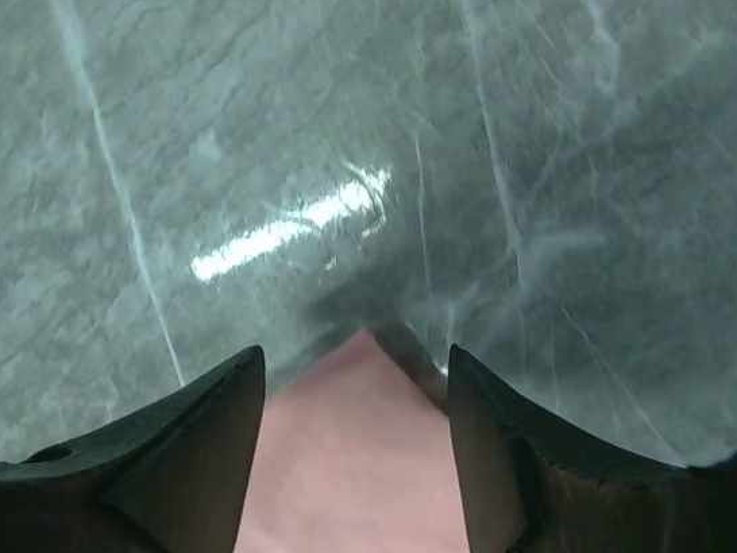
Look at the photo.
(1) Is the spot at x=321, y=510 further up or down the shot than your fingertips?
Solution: Down.
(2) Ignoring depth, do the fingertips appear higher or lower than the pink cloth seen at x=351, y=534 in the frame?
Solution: Higher.
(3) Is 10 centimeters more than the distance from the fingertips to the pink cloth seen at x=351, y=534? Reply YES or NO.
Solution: YES.
